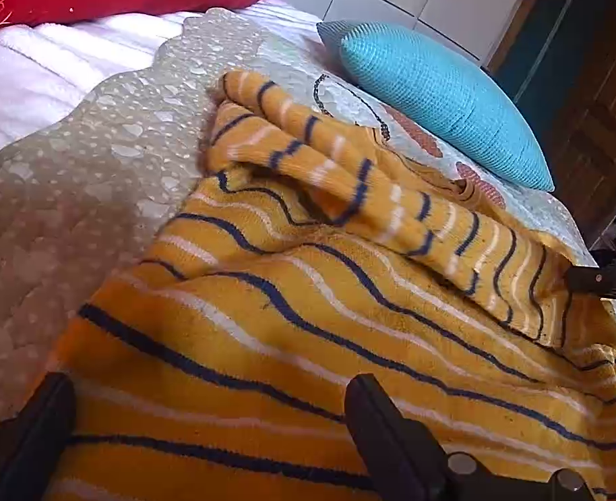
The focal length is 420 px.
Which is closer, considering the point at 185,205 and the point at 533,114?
the point at 185,205

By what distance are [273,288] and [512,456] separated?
143mm

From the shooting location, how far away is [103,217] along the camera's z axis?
0.17 metres

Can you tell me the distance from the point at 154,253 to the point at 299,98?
1.078 feet

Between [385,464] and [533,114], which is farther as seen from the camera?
[533,114]

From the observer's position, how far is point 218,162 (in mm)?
224

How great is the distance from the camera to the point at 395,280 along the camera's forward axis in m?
0.22

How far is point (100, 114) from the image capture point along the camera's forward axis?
0.707ft

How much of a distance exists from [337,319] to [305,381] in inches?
1.60

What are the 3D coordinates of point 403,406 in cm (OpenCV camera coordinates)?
(4.4, 6.5, 16.7)

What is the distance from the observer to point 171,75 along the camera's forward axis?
322 mm

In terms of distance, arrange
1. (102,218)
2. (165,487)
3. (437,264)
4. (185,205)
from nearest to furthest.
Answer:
(165,487) → (102,218) → (185,205) → (437,264)

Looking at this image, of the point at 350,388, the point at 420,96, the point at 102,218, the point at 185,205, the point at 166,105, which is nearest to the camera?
the point at 350,388

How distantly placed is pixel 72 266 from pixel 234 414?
8.4 cm

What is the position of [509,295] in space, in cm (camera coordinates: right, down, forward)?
(14.7, 3.0, 27.3)

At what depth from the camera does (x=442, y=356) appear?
0.21 metres

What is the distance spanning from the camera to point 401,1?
1799mm

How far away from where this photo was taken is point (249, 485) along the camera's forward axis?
98mm

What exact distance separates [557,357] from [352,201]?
0.706ft

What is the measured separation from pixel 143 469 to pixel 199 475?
15 mm

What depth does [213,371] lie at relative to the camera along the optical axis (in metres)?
0.13

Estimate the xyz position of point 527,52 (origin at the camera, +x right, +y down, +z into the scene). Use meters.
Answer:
(1.816, -1.515, 2.672)
